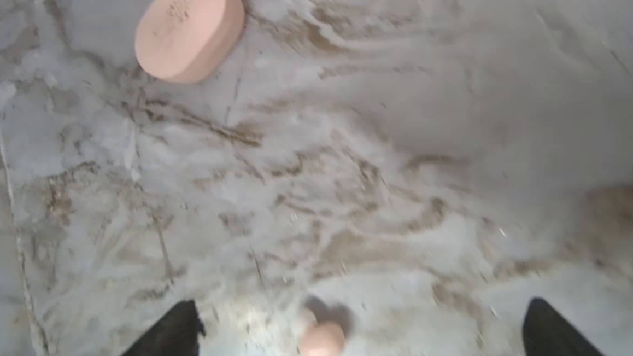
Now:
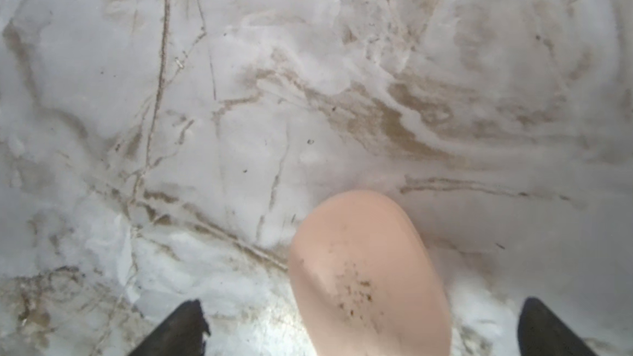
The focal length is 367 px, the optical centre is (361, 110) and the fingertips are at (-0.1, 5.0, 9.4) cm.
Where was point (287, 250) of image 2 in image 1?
[245, 127]
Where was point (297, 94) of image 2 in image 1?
[253, 22]
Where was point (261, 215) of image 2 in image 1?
[227, 105]
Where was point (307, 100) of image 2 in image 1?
[259, 25]
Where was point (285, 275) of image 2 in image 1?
[244, 145]
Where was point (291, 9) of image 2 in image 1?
out of view
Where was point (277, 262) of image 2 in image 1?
[239, 136]
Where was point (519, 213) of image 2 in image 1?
[394, 82]
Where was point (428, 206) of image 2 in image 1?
[338, 85]
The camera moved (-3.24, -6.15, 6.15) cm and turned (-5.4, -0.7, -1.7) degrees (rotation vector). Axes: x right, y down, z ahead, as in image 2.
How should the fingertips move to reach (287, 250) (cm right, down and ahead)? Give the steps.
Match in image 1: (245, 127)
Lens distortion: small
Without the rotation = (245, 127) rotated by (5.4, 0.7, 1.7) degrees = (250, 89)
Parallax in y = 89 - 250 = -161 px
Pixels from centre = 89 - 110 = -21 px
Depth = (focal length · move down - pixels from centre · move ahead) / parallax = (367 · (-6.15) - (-21) · 6.15) / (-161) = (-2257.05 - (-129.15)) / (-161) = -2127.9 / (-161) = 13.2 cm
Right of the camera ≈ -2.7 cm
Down from the camera ≈ 4.7 cm
Offset = (right, down, depth) - fingertips = (-2.7, 4.7, 13.2) - (-0.1, 5.0, 9.4) = (-2.6, -0.3, 3.8) cm
Would closing now pinch that exact spot? no
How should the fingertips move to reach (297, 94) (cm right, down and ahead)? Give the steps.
Match in image 1: (253, 22)
Lens distortion: small
Without the rotation = (253, 22) rotated by (5.4, 0.7, 1.7) degrees = (258, -18)
Parallax in y = -18 - 94 = -112 px
Pixels from centre = -18 - 110 = -128 px
Depth = (focal length · move down - pixels from centre · move ahead) / parallax = (367 · (-6.15) - (-128) · 6.15) / (-112) = (-2257.05 - (-787.2)) / (-112) = -1469.85 / (-112) = 13.1 cm
Right of the camera = (x - centre x) · depth / focal length = (297 - 361) · 13.1 / 367 = -2.3 cm
Down from the camera = (y - centre y) · depth / focal length = (94 - 110) · 13.1 / 367 = -0.6 cm
Offset = (right, down, depth) - fingertips = (-2.3, -0.6, 13.1) - (-0.1, 5.0, 9.4) = (-2.2, -5.6, 3.7) cm
Would closing now pinch that exact spot? no
